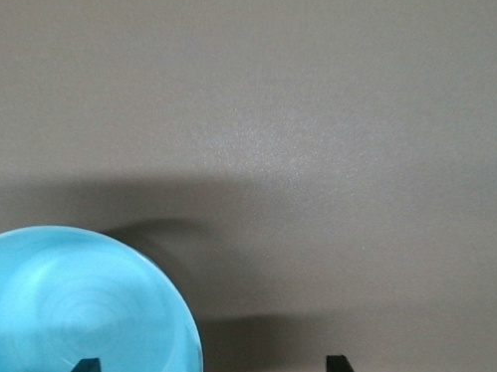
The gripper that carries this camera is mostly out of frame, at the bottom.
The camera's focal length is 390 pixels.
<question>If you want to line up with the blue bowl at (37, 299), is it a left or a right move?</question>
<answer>Left</answer>
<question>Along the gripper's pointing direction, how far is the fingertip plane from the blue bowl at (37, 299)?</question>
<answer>Around 4.2 cm</answer>
